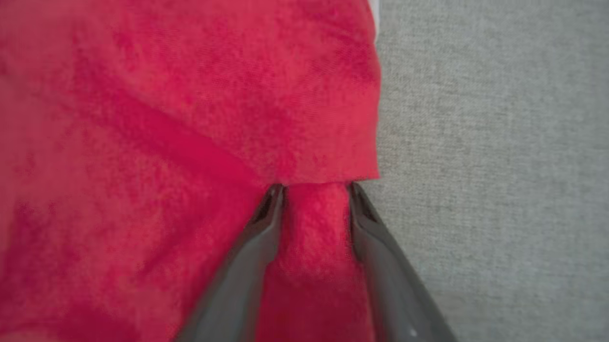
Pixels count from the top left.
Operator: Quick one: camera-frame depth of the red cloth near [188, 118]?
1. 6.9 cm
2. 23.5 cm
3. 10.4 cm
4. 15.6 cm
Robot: 3. 10.4 cm
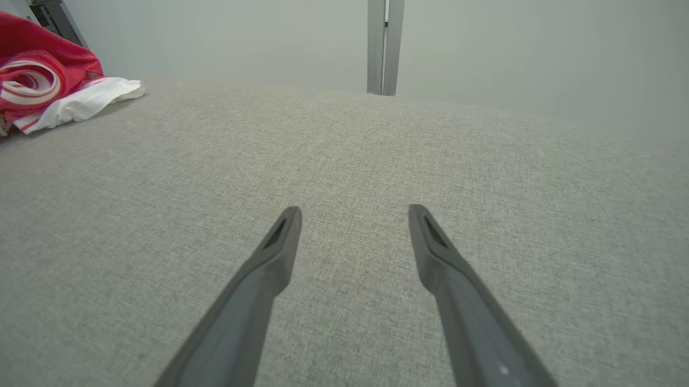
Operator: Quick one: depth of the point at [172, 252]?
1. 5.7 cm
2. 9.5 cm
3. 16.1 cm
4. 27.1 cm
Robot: 3. 16.1 cm
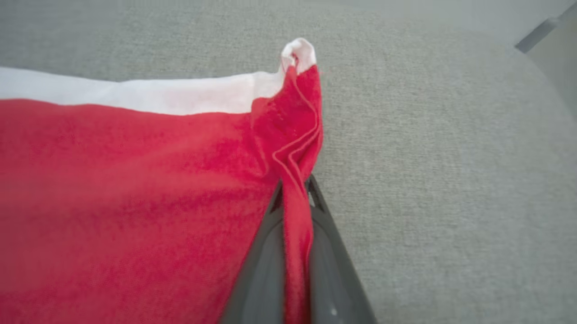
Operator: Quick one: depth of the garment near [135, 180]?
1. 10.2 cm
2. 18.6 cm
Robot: 1. 10.2 cm
